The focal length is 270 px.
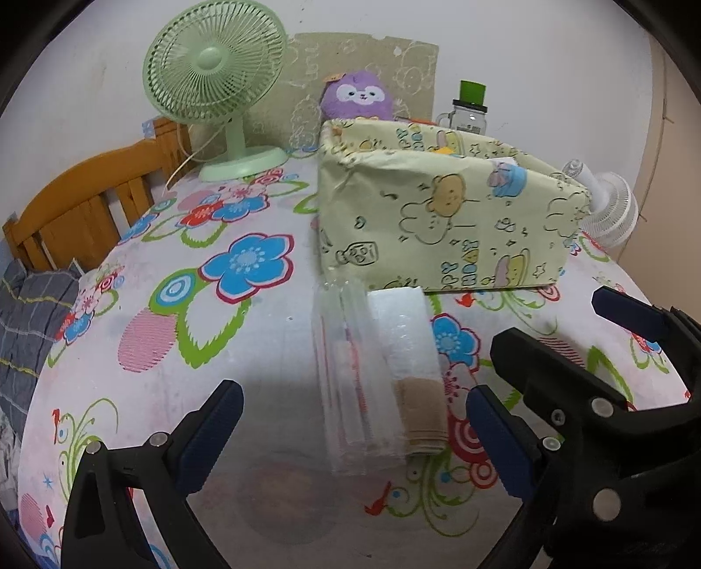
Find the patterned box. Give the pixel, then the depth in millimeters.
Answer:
(446, 218), 135 millimeters

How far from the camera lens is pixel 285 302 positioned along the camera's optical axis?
180 millimetres

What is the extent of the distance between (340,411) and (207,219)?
0.280 m

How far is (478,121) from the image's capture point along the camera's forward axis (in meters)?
0.390

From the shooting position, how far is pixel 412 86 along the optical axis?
445 mm

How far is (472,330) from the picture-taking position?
165mm

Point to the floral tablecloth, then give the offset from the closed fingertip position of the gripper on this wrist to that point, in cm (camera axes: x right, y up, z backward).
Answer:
(175, 306), offset (-13.6, 3.5, -4.4)

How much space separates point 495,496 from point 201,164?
701 mm

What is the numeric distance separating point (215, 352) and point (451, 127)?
54.2cm

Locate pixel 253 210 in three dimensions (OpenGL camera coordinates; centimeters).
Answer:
(-11.5, 11.1, -28.4)

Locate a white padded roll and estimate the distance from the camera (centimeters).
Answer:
(407, 332), 13.9 centimeters

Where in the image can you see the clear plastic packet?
(350, 372)

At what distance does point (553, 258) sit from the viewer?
6.56 inches

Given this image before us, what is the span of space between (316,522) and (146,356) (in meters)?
0.148

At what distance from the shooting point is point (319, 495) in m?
0.097

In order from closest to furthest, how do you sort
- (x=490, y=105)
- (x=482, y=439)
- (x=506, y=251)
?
1. (x=482, y=439)
2. (x=506, y=251)
3. (x=490, y=105)

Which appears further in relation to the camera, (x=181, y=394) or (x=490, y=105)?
(x=490, y=105)

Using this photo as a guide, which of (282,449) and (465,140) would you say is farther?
(465,140)

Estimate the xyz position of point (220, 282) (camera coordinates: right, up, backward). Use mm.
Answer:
(-105, 19, -195)

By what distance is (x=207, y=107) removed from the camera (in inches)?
10.37

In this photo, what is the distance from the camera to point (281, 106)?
44.6 centimetres
